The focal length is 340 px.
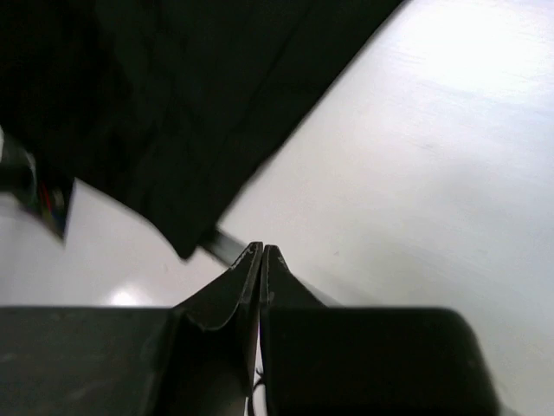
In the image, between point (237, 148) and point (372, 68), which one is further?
point (237, 148)

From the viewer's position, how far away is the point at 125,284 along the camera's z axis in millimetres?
457

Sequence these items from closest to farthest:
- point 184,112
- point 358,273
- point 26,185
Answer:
point 358,273, point 184,112, point 26,185

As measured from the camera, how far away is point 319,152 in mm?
306

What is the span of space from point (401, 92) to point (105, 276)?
44.2 cm

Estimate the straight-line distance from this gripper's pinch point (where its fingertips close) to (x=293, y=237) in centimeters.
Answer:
18.3

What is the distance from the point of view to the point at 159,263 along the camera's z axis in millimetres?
420

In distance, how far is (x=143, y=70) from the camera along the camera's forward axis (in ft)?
1.287

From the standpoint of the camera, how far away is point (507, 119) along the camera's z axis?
0.778 feet

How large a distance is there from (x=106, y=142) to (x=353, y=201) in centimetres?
33.1

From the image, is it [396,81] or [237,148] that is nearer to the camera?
[396,81]

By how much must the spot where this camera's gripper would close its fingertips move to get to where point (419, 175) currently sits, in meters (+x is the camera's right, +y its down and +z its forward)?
(0.120, -0.047, 0.120)

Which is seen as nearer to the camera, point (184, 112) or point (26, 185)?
point (184, 112)

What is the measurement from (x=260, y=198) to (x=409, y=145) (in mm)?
148

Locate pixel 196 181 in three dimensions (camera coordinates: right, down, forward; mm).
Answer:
(-89, -35, 377)

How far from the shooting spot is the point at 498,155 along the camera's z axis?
0.795ft

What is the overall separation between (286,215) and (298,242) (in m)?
0.029

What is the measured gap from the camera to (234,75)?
333 millimetres

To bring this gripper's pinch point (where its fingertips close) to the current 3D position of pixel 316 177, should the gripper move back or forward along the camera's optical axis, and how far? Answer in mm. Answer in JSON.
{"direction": "forward", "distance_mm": 162}

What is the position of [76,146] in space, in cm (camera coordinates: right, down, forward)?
(-27.9, -9.2, 46.7)

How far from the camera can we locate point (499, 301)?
0.254m

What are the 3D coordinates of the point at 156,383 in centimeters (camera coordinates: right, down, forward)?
(-1.3, 1.9, 3.7)

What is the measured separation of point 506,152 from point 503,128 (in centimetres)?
1.7

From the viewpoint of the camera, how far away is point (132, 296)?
1.488ft

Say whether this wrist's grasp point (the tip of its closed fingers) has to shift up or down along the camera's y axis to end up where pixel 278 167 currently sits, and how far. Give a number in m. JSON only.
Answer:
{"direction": "up", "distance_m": 0.060}

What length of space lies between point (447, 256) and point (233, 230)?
8.15 inches

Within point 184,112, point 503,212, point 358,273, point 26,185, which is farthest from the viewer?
point 26,185
